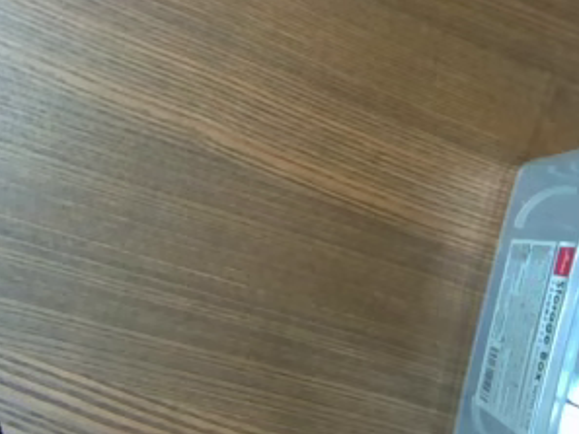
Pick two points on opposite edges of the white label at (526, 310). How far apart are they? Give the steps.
True size ≈ 7.9 cm
Endpoints: (501, 421), (543, 241)
Size in pixels = √((543 − 501)² + (421 − 241)²) = 185 px
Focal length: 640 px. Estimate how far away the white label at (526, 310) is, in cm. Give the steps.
Distance = focal length × true size ÷ size in pixels = 640 × 7.9 ÷ 185 = 27.3 cm
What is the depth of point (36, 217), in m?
0.29
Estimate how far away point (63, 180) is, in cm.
29.3
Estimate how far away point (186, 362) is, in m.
0.30
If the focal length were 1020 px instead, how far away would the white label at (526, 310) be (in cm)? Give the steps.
Distance = focal length × true size ÷ size in pixels = 1020 × 7.9 ÷ 185 = 43.6 cm
